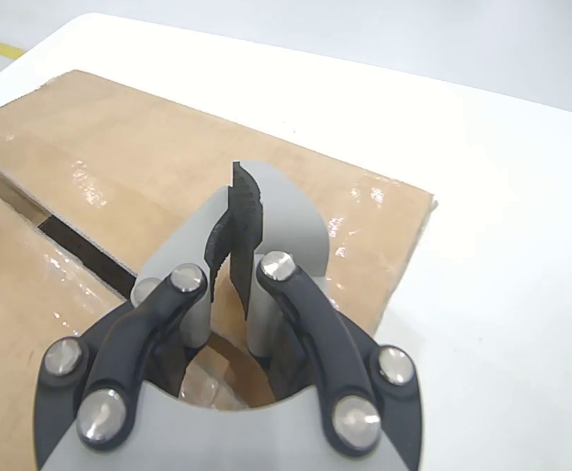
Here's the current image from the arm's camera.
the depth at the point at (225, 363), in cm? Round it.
14
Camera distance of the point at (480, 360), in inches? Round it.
12
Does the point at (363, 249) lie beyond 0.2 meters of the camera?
No
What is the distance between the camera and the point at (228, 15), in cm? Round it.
168
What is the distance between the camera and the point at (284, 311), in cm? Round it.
8
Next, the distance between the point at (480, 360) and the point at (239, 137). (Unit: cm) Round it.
26
